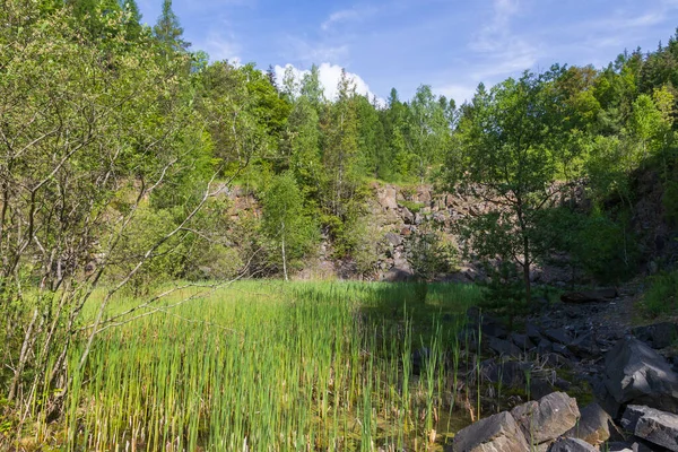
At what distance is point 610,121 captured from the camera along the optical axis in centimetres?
3766

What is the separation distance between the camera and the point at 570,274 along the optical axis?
2167 centimetres

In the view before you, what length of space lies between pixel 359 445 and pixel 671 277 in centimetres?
1010

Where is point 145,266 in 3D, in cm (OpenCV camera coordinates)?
(-400, 83, 807)

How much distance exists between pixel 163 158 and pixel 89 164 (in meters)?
0.81

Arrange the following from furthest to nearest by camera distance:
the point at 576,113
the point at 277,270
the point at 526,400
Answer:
the point at 277,270
the point at 576,113
the point at 526,400

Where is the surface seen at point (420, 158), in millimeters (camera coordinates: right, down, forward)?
(7862, -6452, 37531)

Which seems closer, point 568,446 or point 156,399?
point 568,446

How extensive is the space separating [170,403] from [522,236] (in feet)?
26.2

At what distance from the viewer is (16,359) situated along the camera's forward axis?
377 centimetres

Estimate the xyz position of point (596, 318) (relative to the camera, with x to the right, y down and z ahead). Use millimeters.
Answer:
(6147, 2202, 9352)

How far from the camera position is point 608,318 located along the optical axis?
9.12m

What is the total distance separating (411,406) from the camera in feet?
14.3

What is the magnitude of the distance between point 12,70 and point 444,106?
6041cm

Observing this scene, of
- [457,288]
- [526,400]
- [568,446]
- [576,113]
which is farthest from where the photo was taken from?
[457,288]

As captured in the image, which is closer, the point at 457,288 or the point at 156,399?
the point at 156,399

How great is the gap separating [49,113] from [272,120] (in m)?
31.5

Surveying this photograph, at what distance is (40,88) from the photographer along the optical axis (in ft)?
11.2

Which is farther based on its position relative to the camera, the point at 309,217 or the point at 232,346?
the point at 309,217

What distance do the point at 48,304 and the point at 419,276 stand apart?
19495mm

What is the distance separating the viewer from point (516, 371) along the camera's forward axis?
489cm

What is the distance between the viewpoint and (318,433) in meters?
3.57

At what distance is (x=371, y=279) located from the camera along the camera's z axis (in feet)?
84.4
